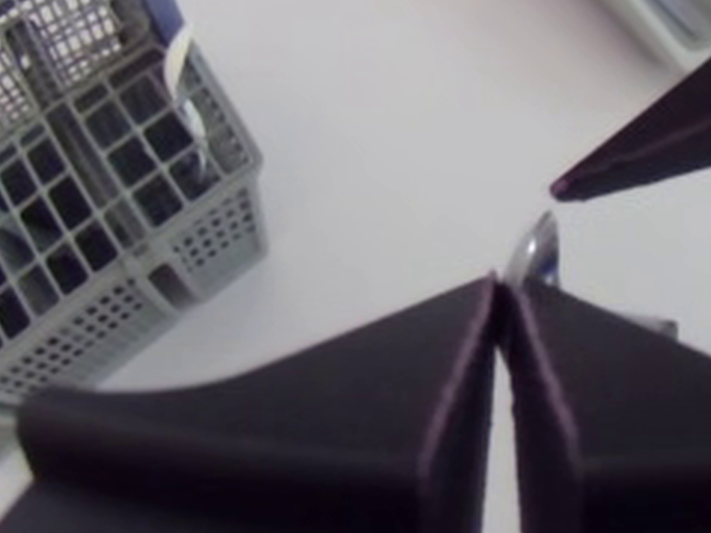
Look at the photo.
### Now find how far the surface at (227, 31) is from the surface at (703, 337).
13.6 in.

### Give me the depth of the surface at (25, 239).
9.4 in.

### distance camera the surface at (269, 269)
14.2 in.

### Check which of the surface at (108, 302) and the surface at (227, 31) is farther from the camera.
The surface at (227, 31).

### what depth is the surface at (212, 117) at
10.1 in.

